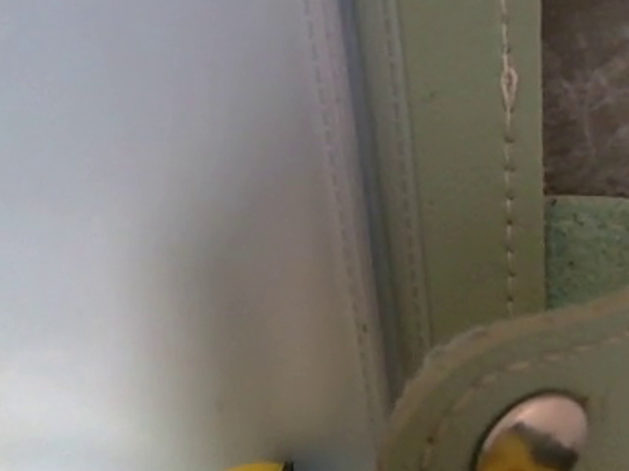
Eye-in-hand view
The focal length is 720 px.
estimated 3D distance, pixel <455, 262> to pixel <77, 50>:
2 inches.
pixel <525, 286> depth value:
3 inches.
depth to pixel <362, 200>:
3 inches.
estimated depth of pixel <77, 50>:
3 inches.
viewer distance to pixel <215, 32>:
3 inches.
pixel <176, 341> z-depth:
3 inches.
